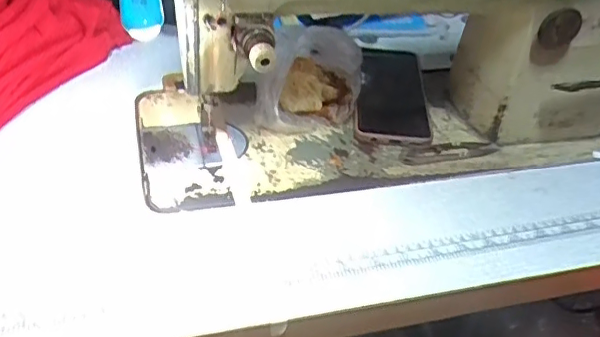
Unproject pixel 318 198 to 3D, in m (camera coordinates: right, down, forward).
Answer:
(0.016, 0.026, 0.484)

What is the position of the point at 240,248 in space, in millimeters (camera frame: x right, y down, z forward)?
(-48, 65, 468)

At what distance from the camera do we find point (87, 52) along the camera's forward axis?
0.599 meters

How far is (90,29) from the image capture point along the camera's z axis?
0.581m

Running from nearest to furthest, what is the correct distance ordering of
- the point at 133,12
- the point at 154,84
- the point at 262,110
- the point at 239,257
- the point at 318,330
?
the point at 133,12 → the point at 318,330 → the point at 239,257 → the point at 262,110 → the point at 154,84

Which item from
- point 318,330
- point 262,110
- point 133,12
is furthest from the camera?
point 262,110

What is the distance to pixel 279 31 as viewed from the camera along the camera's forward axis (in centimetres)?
53.0

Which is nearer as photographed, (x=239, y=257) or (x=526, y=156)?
(x=239, y=257)

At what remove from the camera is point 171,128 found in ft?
1.784

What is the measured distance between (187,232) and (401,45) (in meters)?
0.319

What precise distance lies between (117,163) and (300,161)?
0.533 ft

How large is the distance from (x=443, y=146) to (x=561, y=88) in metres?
0.113

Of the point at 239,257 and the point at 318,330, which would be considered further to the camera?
the point at 239,257

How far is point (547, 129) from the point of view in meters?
0.558

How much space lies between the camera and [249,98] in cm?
57.2

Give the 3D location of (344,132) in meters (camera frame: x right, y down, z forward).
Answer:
(0.043, -0.035, 0.552)

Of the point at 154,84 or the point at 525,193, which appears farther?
the point at 154,84

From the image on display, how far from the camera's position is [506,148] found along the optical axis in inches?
21.73

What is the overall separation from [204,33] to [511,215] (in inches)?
11.56

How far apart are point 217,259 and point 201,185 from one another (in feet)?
0.211

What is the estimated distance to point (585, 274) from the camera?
0.463 meters

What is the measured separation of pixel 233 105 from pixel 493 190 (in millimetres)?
271

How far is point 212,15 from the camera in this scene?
410 millimetres
